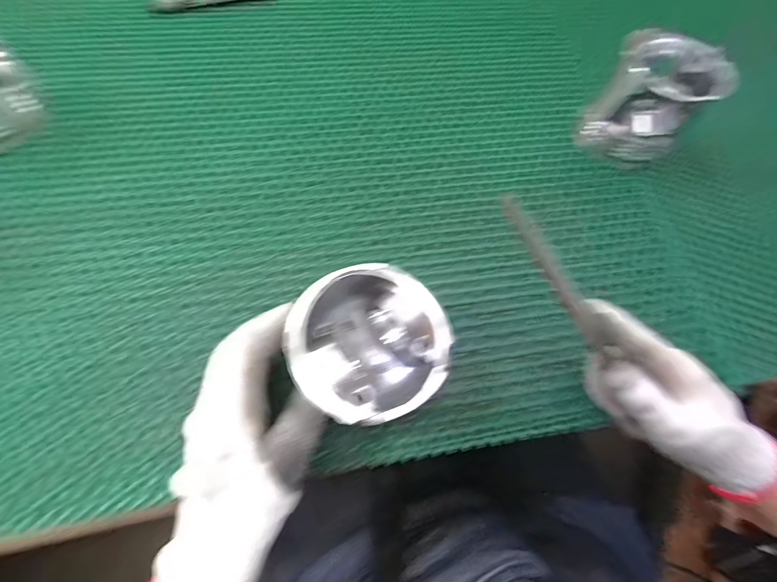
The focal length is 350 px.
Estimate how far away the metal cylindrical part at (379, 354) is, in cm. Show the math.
Edges: (283, 341), (454, 341)
Actual size ≈ 11.2 cm
Apparent size = 454 − 283 = 171 px
Depth = focal length × actual size / apparent size = 350 × 11.2 / 171 = 22.9 cm
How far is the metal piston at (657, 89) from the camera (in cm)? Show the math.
Edges: (695, 38), (622, 165)
Actual size ≈ 14.8 cm
Apparent size = √((695 − 622)² + (165 − 38)²) = 146 px
Depth = focal length × actual size / apparent size = 350 × 14.8 / 146 = 35.5 cm
